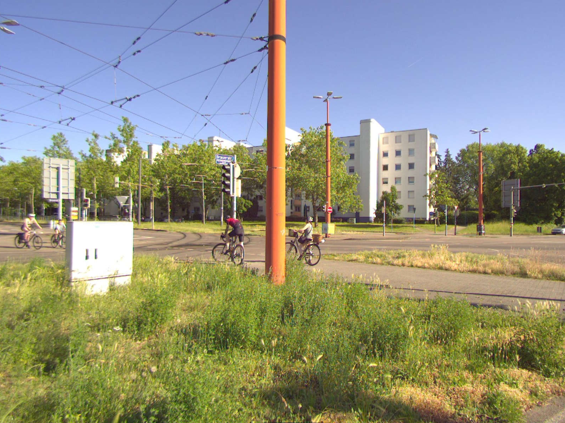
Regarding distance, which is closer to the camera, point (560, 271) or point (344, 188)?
point (560, 271)

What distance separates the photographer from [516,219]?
2209 inches

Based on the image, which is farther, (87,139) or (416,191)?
(416,191)

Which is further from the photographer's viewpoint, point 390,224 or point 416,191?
point 416,191

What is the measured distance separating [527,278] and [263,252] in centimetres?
676

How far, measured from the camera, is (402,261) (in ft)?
38.5

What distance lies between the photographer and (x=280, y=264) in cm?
763

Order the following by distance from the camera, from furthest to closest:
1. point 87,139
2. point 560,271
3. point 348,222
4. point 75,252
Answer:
point 348,222, point 87,139, point 560,271, point 75,252

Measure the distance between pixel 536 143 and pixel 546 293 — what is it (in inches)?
3403

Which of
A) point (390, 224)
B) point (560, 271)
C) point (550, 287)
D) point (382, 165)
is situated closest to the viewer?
point (550, 287)

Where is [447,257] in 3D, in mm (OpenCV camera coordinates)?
(5799, 1551, 11965)

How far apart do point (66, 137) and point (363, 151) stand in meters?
53.0

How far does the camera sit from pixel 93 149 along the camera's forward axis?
168 feet

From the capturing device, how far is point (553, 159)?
55.5 metres

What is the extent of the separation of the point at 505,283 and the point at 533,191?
60085 millimetres

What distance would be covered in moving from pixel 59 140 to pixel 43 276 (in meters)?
60.7

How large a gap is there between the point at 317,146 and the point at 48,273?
54727 mm

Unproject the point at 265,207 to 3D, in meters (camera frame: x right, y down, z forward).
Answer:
(-0.38, -0.08, 7.62)

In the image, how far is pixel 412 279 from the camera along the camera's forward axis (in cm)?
853

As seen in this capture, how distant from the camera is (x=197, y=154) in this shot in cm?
5578

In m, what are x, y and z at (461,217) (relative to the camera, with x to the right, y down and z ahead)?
(32.46, 1.09, 61.98)

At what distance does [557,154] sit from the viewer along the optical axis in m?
55.8

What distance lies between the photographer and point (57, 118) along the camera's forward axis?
14954 mm
